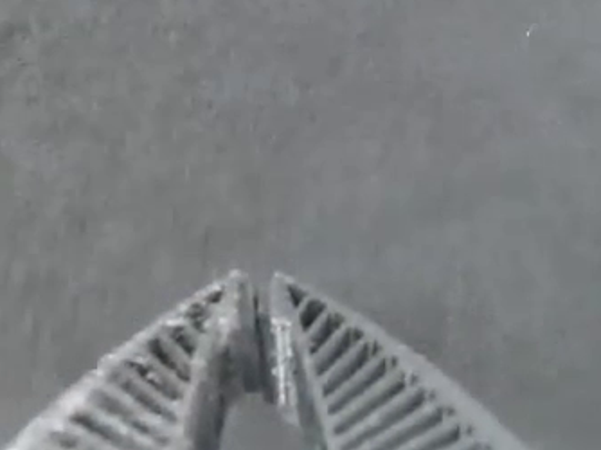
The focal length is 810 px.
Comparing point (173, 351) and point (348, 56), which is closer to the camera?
point (173, 351)

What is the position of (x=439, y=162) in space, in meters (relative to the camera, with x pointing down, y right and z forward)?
(-0.016, 0.035, 0.205)

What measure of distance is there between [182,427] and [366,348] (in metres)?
0.027

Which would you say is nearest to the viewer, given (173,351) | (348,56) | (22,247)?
(173,351)

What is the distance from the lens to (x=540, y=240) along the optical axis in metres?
0.203

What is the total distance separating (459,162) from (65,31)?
10.3 cm

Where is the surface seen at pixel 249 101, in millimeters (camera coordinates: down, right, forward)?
(-30, -13, 201)

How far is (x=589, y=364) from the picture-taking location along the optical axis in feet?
0.632

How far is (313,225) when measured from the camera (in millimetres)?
192

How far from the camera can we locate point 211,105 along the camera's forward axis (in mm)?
198

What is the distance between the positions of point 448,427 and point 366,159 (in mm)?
114

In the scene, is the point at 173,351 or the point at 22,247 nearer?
the point at 173,351

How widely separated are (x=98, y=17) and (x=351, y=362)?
0.129 metres

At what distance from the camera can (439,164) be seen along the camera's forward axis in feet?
0.672

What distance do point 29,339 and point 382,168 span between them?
9.0 centimetres

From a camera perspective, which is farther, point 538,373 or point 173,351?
point 538,373

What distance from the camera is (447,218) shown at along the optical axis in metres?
0.199

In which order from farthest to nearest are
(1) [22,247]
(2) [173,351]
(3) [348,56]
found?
(3) [348,56], (1) [22,247], (2) [173,351]

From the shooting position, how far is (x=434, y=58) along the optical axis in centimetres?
21.8

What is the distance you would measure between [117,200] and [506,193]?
0.096 m

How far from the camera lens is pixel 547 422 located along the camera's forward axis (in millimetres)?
185

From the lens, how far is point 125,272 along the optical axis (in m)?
0.178

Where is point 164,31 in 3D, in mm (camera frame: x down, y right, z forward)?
(-48, -34, 203)
